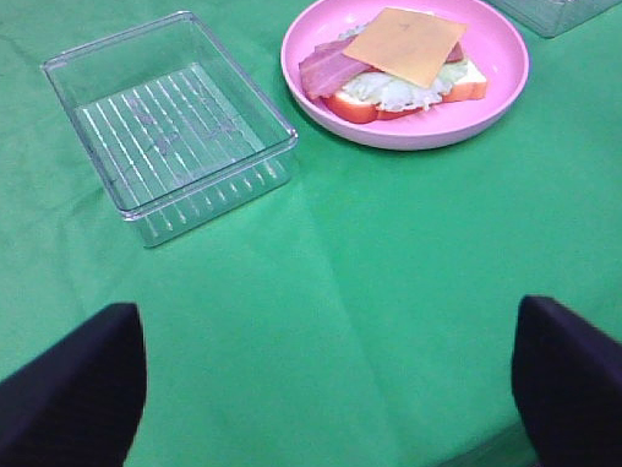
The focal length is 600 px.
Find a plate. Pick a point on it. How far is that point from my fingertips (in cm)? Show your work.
Where the fingertips would meet: pixel (326, 341), depth ≈ 12.1 cm
Plate: pixel (494, 44), depth ≈ 54.6 cm
Forward = object depth - fingertip depth = 54.6 - 12.1 = 42.5 cm
Right of the fingertips ≈ 15.0 cm
Down from the fingertips ≈ -15.6 cm
Straight-line distance = sqrt(forward^2 + right^2 + down^2) = sqrt(42.5^2 + 15.0^2 + (-15.6)^2) = 47.7 cm
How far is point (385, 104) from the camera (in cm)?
49.0
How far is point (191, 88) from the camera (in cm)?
54.0
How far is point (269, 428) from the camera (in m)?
0.348
